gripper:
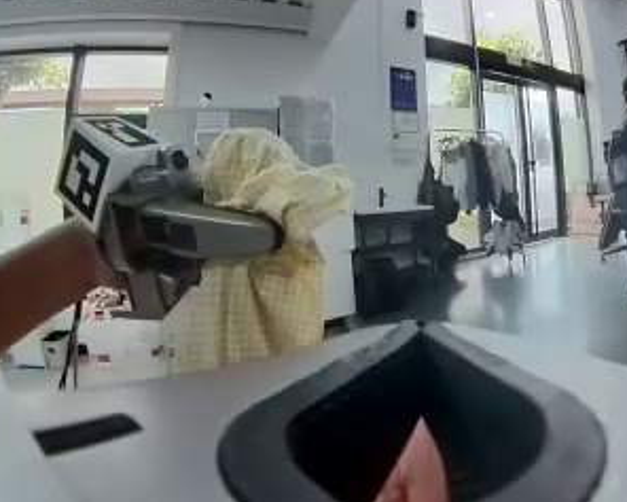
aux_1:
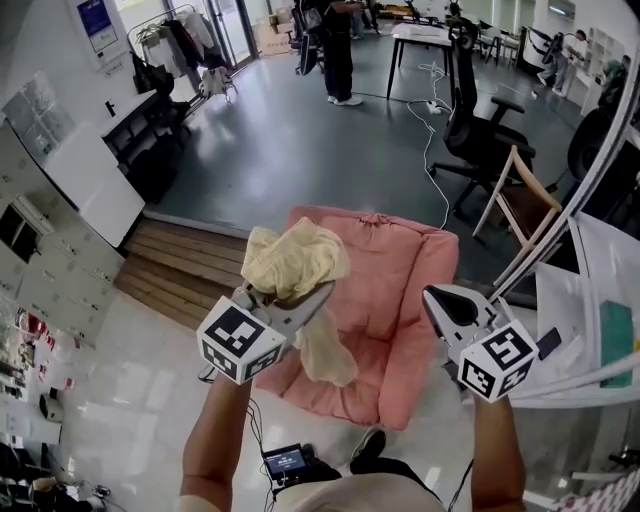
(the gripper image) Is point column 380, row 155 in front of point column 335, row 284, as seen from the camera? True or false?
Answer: false
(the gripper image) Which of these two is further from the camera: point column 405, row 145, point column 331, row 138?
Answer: point column 405, row 145
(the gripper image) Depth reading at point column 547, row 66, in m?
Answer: 3.45 metres
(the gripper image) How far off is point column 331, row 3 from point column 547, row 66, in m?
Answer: 3.90 metres
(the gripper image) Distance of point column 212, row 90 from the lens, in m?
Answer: 2.60 metres
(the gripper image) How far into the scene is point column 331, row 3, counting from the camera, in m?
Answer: 1.97 metres
